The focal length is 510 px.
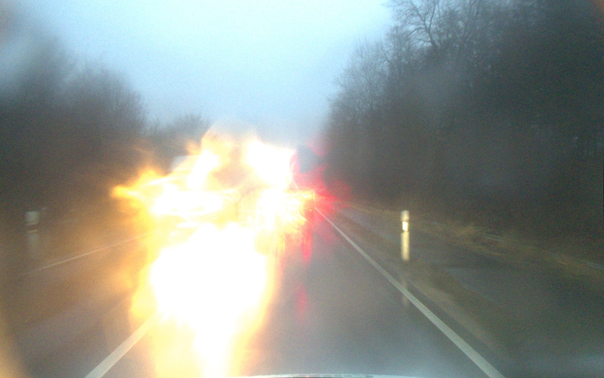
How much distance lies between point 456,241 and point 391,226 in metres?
5.74

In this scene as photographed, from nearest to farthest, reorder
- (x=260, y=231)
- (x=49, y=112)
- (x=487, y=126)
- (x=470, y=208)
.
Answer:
(x=260, y=231) < (x=49, y=112) < (x=487, y=126) < (x=470, y=208)

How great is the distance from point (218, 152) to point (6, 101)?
1113 centimetres

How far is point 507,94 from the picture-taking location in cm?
2334

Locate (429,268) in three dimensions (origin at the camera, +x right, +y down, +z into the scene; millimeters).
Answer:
(2507, 1608, 10416)

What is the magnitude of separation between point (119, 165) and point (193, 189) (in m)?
22.2

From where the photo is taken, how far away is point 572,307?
752 centimetres

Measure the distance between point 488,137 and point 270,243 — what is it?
1483 centimetres

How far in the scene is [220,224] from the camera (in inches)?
666

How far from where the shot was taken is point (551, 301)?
25.5ft

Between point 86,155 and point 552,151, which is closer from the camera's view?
point 552,151

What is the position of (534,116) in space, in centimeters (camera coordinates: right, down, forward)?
(1066, -310, 2384)

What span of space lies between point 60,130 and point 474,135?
69.1 ft

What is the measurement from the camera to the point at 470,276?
9.62 metres

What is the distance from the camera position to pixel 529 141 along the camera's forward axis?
79.8ft

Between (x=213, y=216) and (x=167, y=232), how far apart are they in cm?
157

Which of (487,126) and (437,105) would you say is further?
(437,105)

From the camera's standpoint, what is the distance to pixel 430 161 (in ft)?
128

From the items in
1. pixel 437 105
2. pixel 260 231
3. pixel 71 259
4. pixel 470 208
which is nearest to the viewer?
pixel 71 259

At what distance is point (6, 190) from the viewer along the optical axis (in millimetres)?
23980

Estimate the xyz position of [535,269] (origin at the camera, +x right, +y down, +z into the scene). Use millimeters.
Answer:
(4949, 1709, 10974)

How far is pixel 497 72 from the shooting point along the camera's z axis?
22.8 metres
